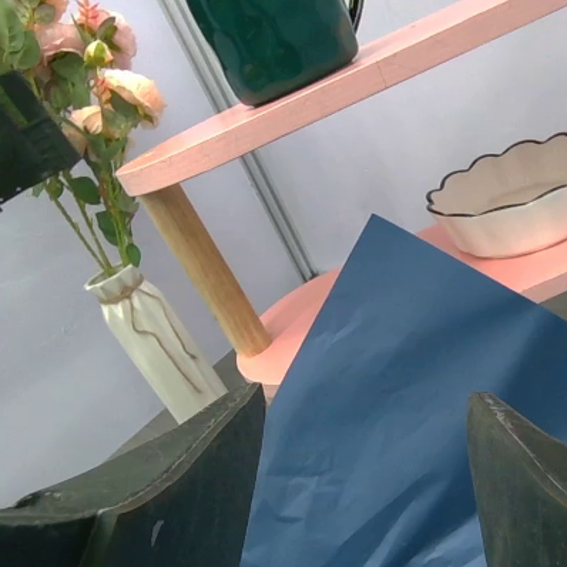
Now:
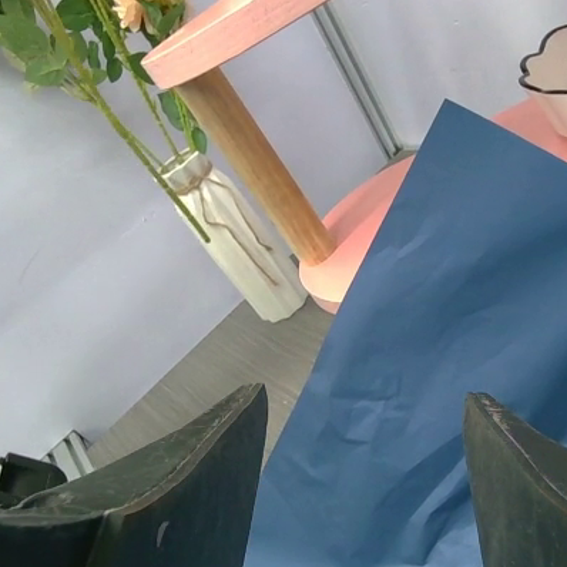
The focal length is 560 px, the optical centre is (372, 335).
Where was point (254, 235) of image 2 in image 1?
[181, 344]
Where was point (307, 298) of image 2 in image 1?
hidden
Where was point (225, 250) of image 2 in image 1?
[151, 357]
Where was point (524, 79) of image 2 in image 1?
[430, 206]
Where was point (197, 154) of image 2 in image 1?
[130, 267]
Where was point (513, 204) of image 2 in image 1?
[427, 297]
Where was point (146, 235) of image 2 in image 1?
[64, 346]
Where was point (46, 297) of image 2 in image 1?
out of view
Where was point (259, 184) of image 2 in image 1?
[207, 282]
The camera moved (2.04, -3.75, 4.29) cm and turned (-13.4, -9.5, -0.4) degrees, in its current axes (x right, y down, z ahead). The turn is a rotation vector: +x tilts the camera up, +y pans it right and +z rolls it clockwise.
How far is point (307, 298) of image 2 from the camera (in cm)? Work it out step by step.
In image 1: hidden, so can't triangulate
Estimated depth ≈ 77.5 cm
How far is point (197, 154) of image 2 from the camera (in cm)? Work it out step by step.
In image 1: (130, 267)
Lens distortion: small
Without the rotation = (130, 267) rotated by (13.4, 9.5, 0.4) degrees = (225, 134)
Disparity in x = 225 - 197 = 28 px
Pixels from centre = 225 - 372 = -147 px
Depth = (focal length * move right - pixels from centre * move ahead) / disparity = (560 * 2.04 - (-147) * 4.29) / 28 = (1142.4 - (-630.63)) / 28 = 1773.03 / 28 = 63.3 cm
